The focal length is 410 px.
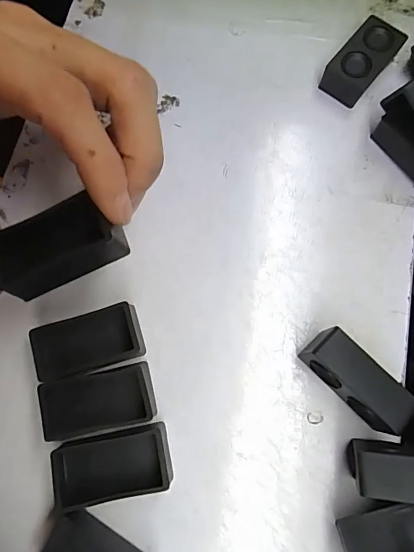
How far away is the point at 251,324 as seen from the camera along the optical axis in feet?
0.609

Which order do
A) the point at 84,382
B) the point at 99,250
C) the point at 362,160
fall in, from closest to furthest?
the point at 99,250 → the point at 84,382 → the point at 362,160

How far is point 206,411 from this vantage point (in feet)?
0.579

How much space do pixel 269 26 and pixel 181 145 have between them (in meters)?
0.090

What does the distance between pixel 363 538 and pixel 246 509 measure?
0.143ft

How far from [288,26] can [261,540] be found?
0.823 ft

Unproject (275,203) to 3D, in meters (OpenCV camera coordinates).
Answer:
(0.033, -0.036, 0.198)

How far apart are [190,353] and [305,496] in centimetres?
7.3

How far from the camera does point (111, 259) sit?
0.142 m

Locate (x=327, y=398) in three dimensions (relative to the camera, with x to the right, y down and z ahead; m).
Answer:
(0.051, 0.052, 0.179)

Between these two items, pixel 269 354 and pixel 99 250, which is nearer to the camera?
pixel 99 250

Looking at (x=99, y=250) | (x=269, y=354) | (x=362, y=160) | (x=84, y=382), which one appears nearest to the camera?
(x=99, y=250)

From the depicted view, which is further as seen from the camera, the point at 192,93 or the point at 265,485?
the point at 192,93

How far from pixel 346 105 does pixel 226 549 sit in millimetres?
210

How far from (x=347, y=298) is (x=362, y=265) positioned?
0.017m

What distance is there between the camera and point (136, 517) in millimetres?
167

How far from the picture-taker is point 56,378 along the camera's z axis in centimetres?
16.1

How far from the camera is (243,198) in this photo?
198 mm

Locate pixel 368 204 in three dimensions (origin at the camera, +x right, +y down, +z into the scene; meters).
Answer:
(0.079, -0.035, 0.200)

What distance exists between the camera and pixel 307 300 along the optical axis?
188 mm

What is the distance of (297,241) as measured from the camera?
195 millimetres

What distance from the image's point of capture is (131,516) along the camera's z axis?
167 mm

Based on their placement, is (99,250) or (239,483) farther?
(239,483)
